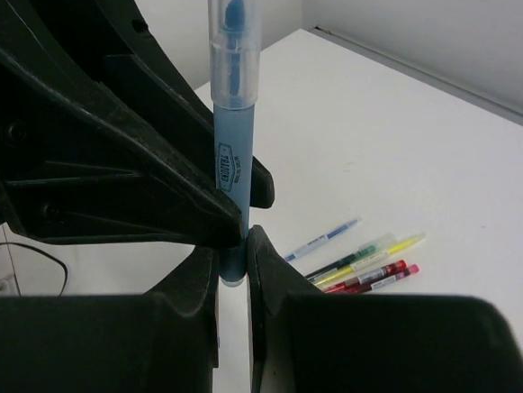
From the end effector fingertips to the thin yellow pen at x=377, y=257 it is 31.8 centimeters.
